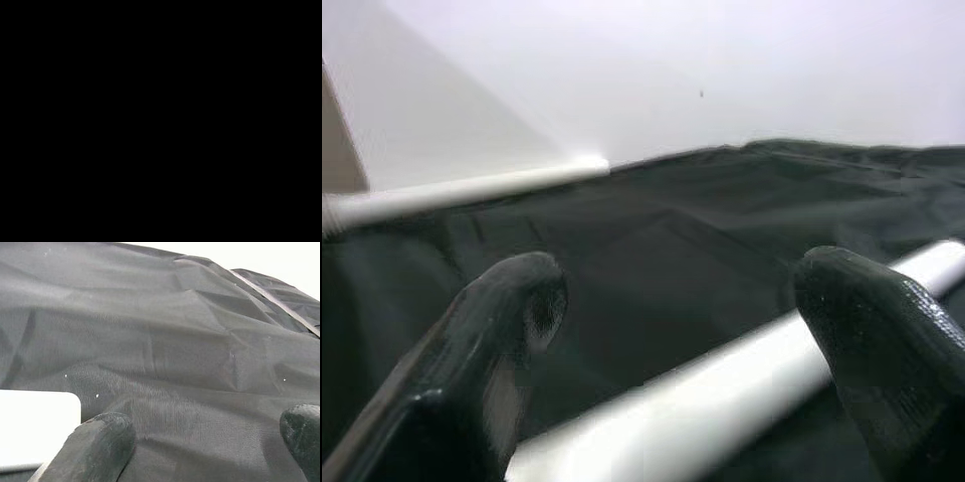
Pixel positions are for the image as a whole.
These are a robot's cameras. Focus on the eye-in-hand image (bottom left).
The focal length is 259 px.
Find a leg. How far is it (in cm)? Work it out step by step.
Location: (24, 428)
Endpoints: (30, 391), (30, 469)
Span in pixels = 469 − 391 = 78 px
Real span ≈ 2.9 cm
Depth = focal length × real span / span in pixels = 259 × 2.9 / 78 = 9.6 cm
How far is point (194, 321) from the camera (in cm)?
18.6
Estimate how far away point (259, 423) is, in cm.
12.6
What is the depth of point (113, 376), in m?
0.13
